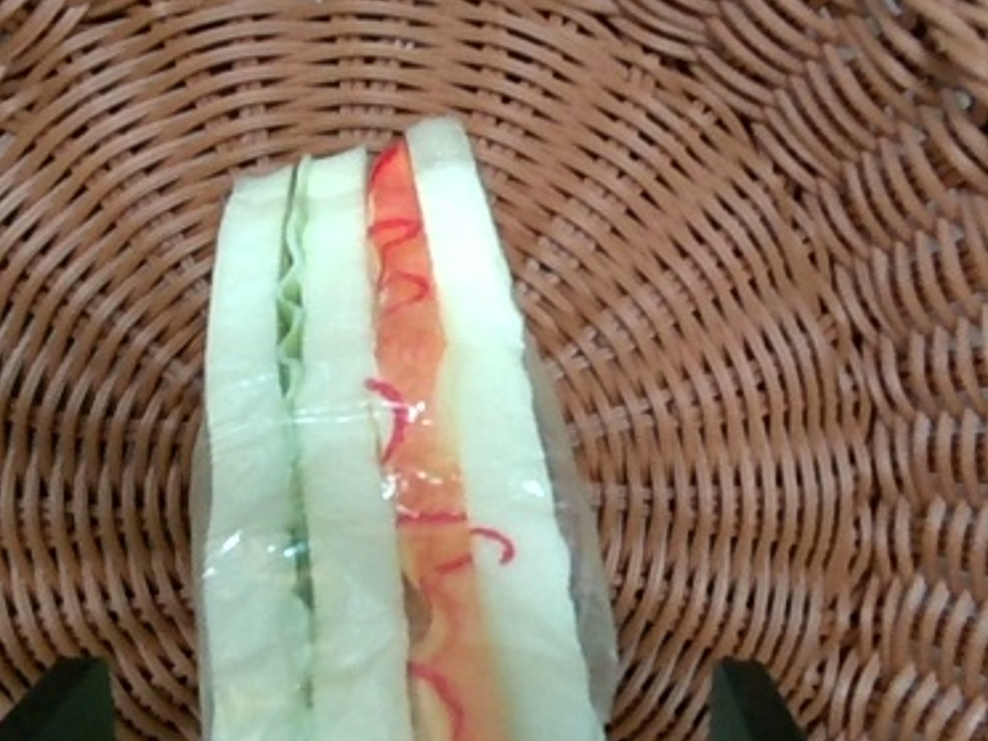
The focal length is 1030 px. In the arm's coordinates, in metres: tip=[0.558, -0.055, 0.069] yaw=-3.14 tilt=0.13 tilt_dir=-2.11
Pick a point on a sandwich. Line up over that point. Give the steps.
Sandwich: pixel (405, 580)
Spot straight below the gripper: (419, 680)
Error right in the picture ≈ -0.001 m
Error up in the picture ≈ 0.025 m
Picture right, in the arm's axes = (cos(yaw), sin(yaw)) = (cos(-3.14), sin(-3.14)) = (-1.000, -0.002)
Picture up, in the arm's axes = (-sin(yaw), cos(yaw)) = (0.002, -1.000)
Move = error right × picture right + error up × picture up = -0.001 × (-1.000, -0.002) + 0.025 × (0.002, -1.000) = (0.001, -0.025) m
Goal = tip + move = (0.558, -0.055) + (0.001, -0.025) = (0.559, -0.080) m
Length of the move = √(0.001² + (-0.025)²) = 0.025 m
Lined up already (within 0.02 m)? 0.025 ≥ 0.02, so no
